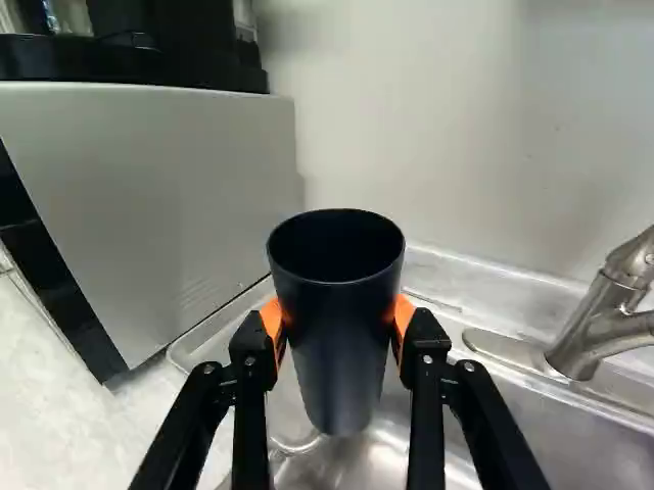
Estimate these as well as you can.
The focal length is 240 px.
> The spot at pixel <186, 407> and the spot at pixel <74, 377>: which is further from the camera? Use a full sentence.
For the spot at pixel <186, 407> versus the spot at pixel <74, 377>, the deeper object is the spot at pixel <74, 377>.
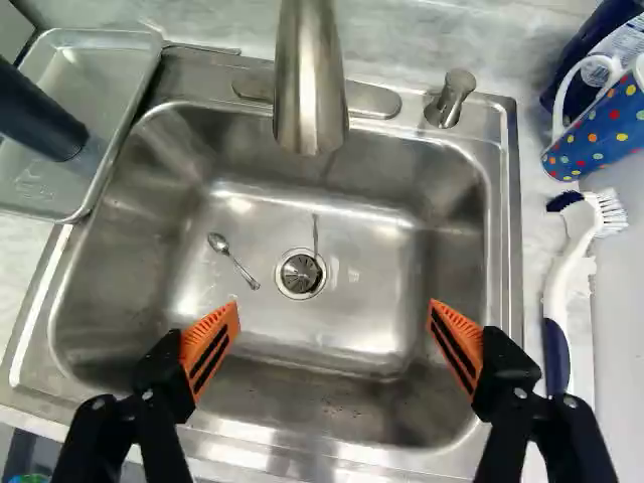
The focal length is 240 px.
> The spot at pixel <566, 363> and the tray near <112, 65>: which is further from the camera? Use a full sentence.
For the spot at pixel <566, 363> versus the tray near <112, 65>, the deeper object is the tray near <112, 65>.
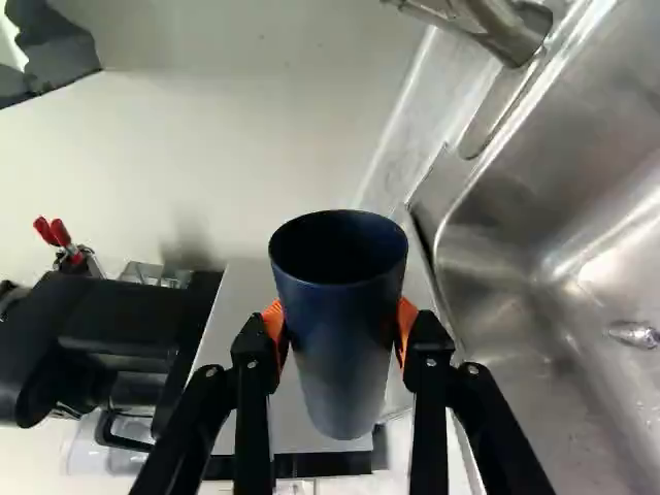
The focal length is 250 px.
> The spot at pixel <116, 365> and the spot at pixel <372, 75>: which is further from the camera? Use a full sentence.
For the spot at pixel <116, 365> versus the spot at pixel <372, 75>, the deeper object is the spot at pixel <116, 365>.
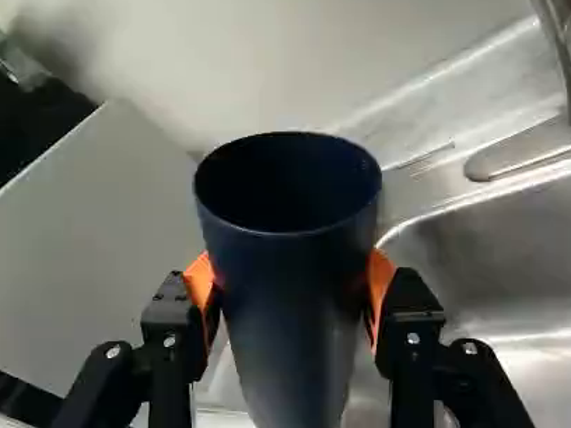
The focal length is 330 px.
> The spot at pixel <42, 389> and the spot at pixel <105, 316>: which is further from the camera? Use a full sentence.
For the spot at pixel <42, 389> versus the spot at pixel <105, 316>, the deeper object is the spot at pixel <105, 316>.
